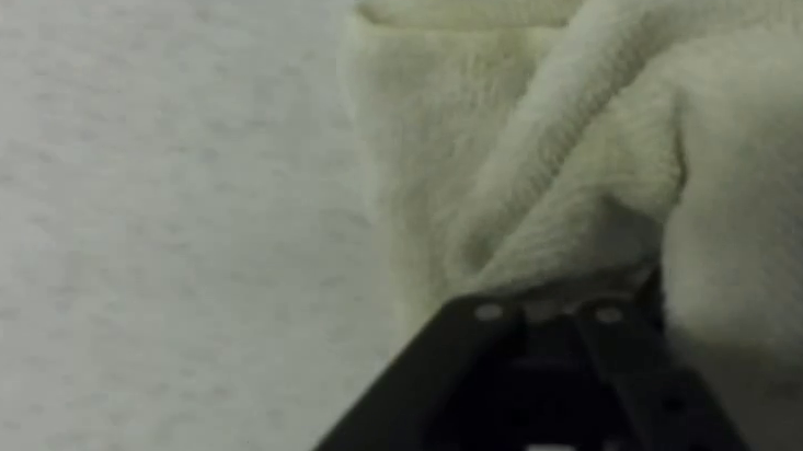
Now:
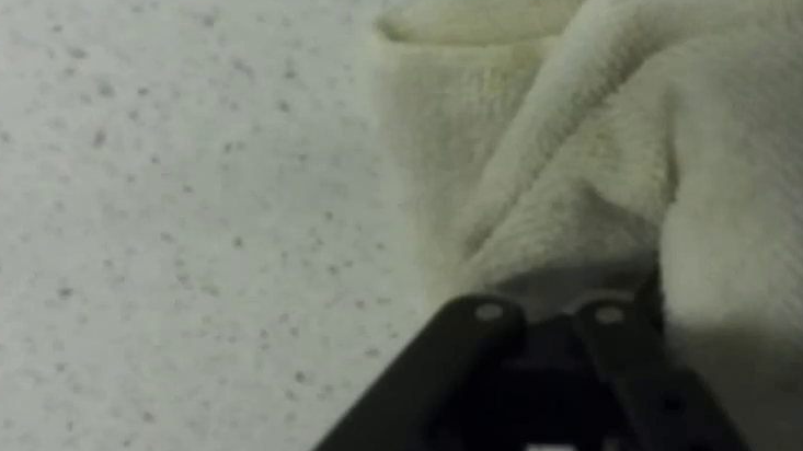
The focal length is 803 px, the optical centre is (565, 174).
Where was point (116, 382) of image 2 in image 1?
out of view
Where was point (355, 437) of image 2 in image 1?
on the gripper
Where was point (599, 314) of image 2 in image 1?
on the gripper
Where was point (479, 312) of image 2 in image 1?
on the gripper
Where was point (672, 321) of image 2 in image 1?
on the gripper
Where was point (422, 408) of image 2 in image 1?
on the gripper
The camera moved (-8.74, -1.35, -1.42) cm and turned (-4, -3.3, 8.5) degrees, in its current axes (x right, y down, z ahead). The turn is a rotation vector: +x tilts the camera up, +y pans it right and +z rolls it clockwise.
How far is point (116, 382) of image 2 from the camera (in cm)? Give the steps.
Same point in image 1: out of view, so can't triangulate
Estimated depth ≈ 18.6 cm
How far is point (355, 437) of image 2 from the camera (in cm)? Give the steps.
Same point in image 1: it moves with the camera, so can't triangulate
Estimated depth ≈ 9.8 cm
